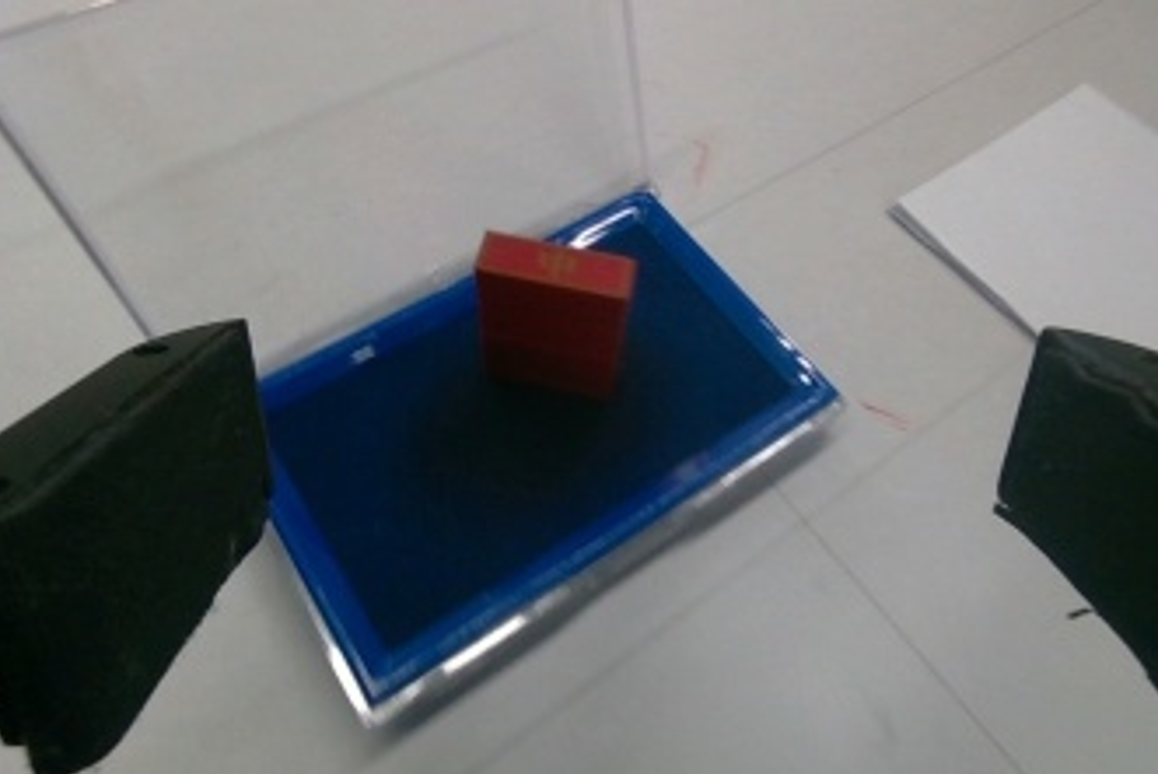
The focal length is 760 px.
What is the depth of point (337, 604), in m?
0.162
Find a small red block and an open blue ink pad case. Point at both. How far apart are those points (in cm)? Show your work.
Small red block: at (551, 313), depth ≈ 16.2 cm
Open blue ink pad case: at (544, 474), depth ≈ 17.9 cm
Gap in the image plane ≈ 3.6 cm
Depth gap = 17.9 - 16.2 = 1.7 cm
Total distance = sqrt(gap in the image plane^2 + depth gap^2) = sqrt(3.6^2 + 1.7^2) = 4.0 cm
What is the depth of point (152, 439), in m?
0.069
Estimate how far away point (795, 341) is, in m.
0.218
